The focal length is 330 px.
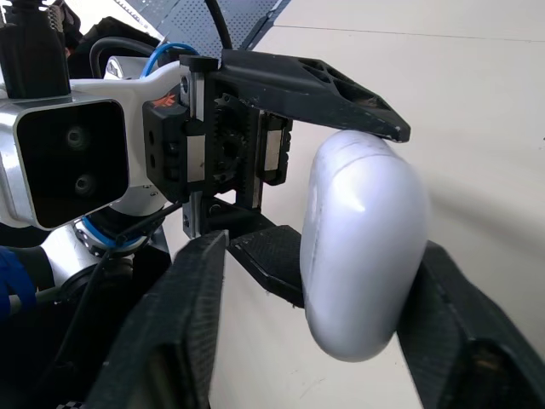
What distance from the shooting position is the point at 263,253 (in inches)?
5.06

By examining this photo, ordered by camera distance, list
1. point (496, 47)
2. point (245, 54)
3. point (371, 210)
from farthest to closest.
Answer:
point (496, 47) > point (245, 54) > point (371, 210)

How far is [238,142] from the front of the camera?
0.143 metres

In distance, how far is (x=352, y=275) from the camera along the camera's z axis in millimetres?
64

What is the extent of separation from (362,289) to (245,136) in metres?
0.096

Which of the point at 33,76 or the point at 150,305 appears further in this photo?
the point at 33,76

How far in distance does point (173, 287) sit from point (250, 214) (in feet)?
0.282

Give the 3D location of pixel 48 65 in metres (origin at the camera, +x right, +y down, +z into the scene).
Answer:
(-0.076, -0.048, 0.111)

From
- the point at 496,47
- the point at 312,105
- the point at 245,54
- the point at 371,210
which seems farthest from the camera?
the point at 496,47

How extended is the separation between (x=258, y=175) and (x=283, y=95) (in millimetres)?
58

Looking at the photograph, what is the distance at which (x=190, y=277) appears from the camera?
0.237 feet

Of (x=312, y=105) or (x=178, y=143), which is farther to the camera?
(x=178, y=143)

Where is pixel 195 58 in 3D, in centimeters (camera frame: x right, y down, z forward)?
(-2.7, -5.1, 11.4)

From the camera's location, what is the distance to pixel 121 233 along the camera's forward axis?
26.5 cm

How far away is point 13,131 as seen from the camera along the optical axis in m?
0.100

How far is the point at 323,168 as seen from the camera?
0.075m

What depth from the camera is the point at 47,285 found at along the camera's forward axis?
29.4 cm

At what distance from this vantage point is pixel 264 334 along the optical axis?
0.279 meters

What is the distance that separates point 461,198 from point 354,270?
20.3 cm

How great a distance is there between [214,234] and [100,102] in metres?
0.065

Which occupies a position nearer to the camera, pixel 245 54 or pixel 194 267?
pixel 194 267

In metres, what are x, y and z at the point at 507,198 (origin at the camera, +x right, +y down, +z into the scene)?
(0.150, -0.005, 0.210)

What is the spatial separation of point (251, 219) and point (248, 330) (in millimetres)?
173
